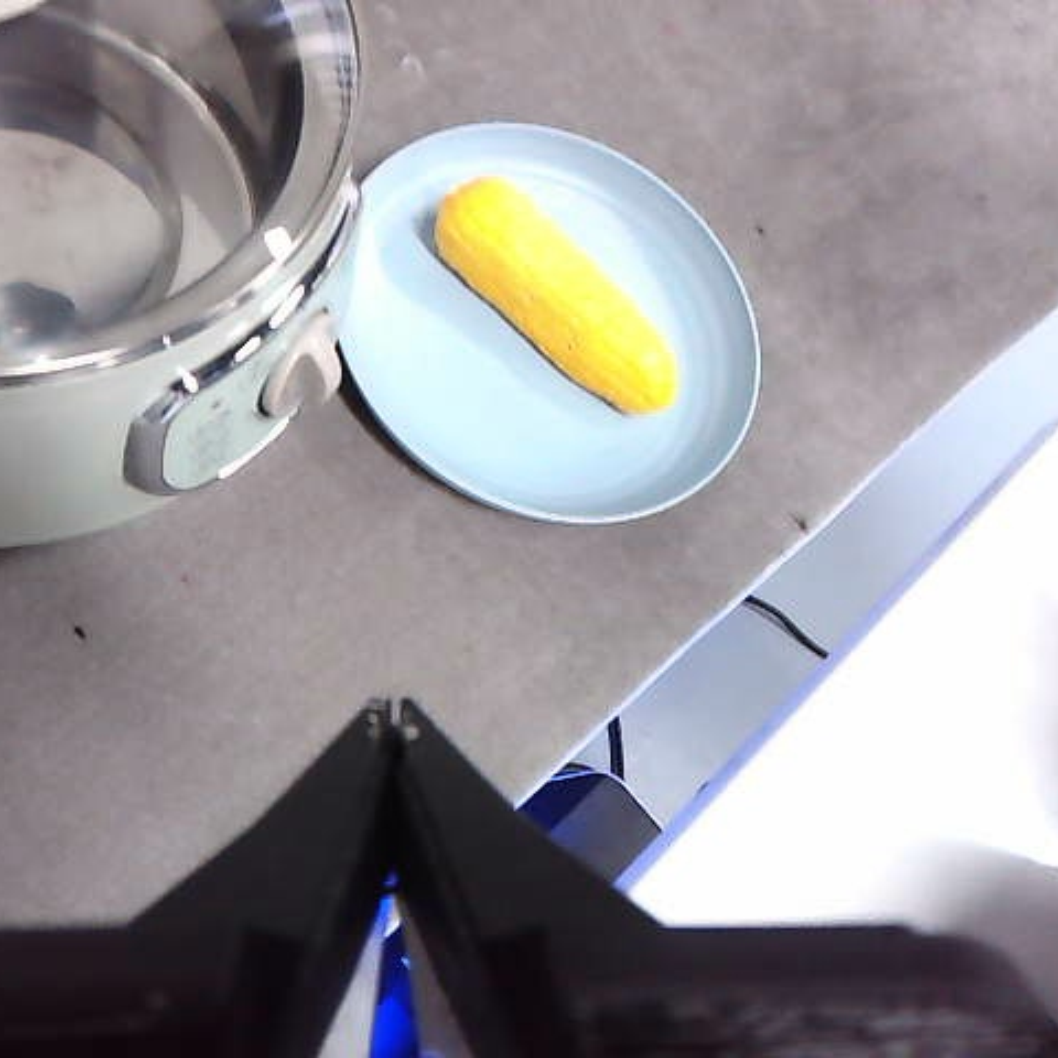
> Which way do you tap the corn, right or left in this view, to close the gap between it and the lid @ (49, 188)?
left
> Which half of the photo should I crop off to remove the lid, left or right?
left
